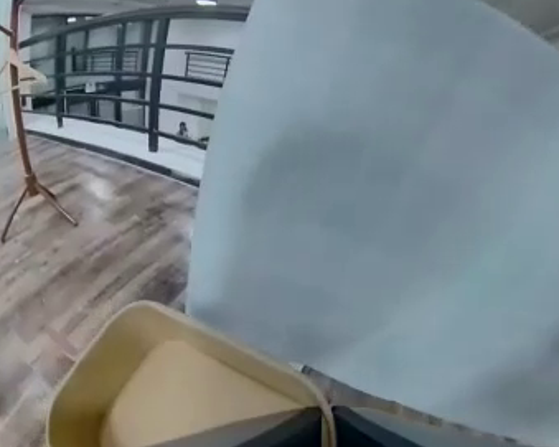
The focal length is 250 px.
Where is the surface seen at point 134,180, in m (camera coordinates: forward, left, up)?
(1.479, 0.873, 0.284)

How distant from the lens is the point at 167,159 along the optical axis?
1613 millimetres

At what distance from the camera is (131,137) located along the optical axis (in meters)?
1.823

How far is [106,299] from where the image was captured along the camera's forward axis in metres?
0.773

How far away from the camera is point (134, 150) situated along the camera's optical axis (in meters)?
1.668

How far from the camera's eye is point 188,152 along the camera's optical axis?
1.698 meters

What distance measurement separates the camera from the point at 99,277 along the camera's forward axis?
0.841 m

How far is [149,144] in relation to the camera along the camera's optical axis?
65.31 inches

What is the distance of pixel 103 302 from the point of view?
0.759m

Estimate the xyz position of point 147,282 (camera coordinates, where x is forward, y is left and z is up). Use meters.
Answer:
(0.861, 0.486, -0.196)

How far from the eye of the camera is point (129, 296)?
2.631ft
